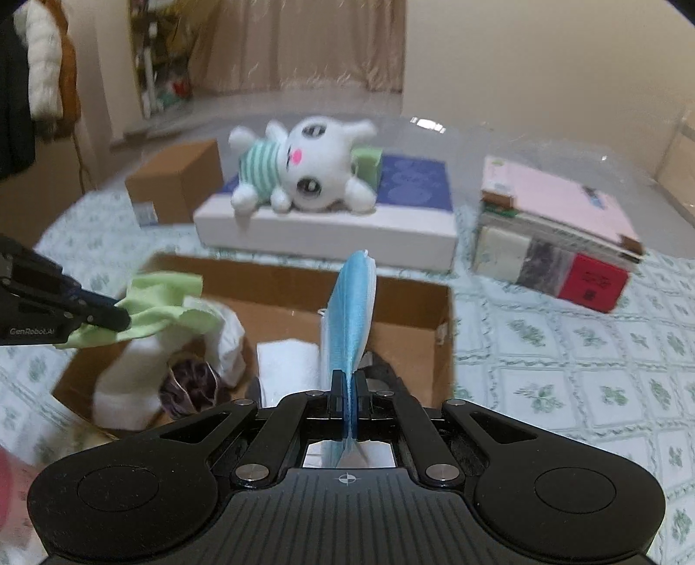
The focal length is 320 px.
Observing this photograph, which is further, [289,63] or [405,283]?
[289,63]

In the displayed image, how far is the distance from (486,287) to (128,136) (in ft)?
5.549

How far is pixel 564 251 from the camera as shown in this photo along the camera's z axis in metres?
0.331

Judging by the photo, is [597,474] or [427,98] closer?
[597,474]

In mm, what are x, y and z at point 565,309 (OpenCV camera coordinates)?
(281, 10, 349)

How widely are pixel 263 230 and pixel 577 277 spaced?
41.1 centimetres

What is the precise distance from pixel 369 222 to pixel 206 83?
204.7 cm

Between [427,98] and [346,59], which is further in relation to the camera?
[346,59]

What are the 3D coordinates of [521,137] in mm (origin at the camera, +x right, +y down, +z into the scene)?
(618, -574, 918)

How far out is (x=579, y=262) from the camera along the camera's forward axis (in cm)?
32.8

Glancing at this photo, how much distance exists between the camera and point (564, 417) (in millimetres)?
247

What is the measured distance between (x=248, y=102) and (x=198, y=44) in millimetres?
714

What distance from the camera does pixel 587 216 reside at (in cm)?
32.6

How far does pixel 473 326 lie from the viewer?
33.3 cm

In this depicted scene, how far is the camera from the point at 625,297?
360mm

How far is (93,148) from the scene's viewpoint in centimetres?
113.7

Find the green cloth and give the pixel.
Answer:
(161, 304)

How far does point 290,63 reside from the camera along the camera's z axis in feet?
4.966
